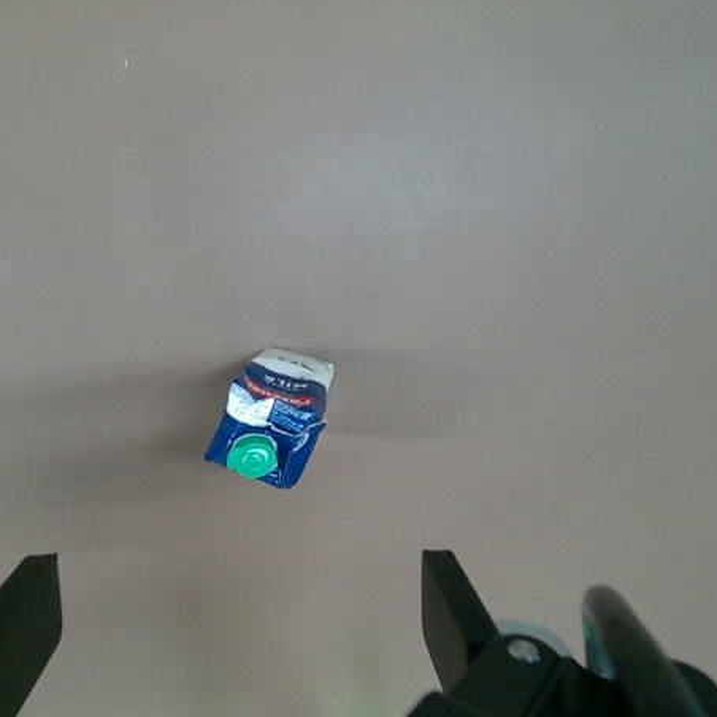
<question>Along the gripper's axis, how far is the milk ahead of the jaws, in centimeters? Tell me briefly.</question>
<answer>26.6 centimetres from the fingertips.</answer>
